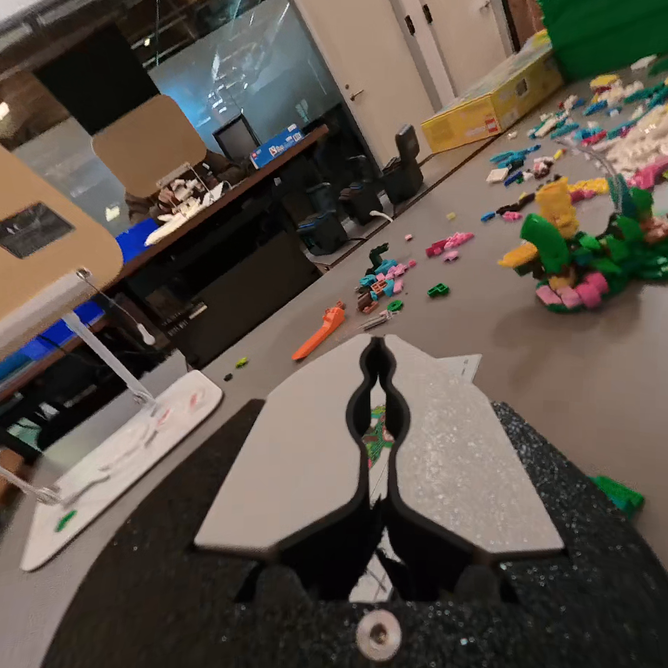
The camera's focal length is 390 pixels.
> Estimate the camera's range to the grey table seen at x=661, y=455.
133 mm.
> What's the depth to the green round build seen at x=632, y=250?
It's about 206 mm away.
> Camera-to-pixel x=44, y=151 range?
3501 mm or so.
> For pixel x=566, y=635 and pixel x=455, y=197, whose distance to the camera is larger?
Pixel x=455, y=197 is more distant.
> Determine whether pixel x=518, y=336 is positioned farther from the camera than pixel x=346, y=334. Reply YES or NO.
NO
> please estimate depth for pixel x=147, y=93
Approximately 1511 mm.
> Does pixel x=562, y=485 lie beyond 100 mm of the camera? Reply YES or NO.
NO
